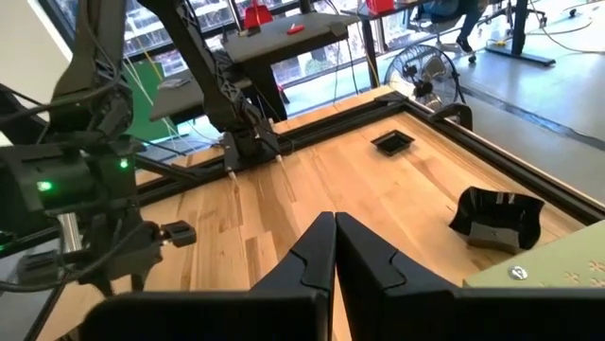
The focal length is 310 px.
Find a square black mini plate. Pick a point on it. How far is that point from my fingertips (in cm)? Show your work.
Where the fingertips would meet: at (338, 223), depth: about 10.9 cm
Square black mini plate: at (393, 142), depth: about 59.7 cm
Forward = object depth - fingertip depth = 59.7 - 10.9 = 48.8 cm
Right of the fingertips: about 15.6 cm
Down from the fingertips: about -7.4 cm
Distance = sqrt(forward^2 + right^2 + down^2) = sqrt(48.8^2 + 15.6^2 + (-7.4)^2) = 51.8 cm
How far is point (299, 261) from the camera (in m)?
0.069
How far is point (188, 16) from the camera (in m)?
0.498
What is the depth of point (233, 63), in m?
1.026
